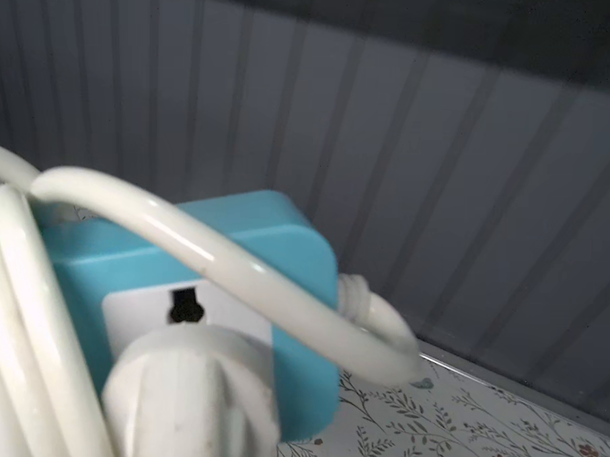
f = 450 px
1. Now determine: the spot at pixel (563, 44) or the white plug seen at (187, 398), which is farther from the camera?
The spot at pixel (563, 44)
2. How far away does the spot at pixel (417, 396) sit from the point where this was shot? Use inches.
About 19.6 in
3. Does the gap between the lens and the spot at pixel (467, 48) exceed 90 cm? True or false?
False
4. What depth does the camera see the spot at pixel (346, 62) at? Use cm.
About 47.7 cm
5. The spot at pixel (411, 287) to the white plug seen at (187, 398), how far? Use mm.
About 517 mm
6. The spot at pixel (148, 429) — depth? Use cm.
About 6.3 cm
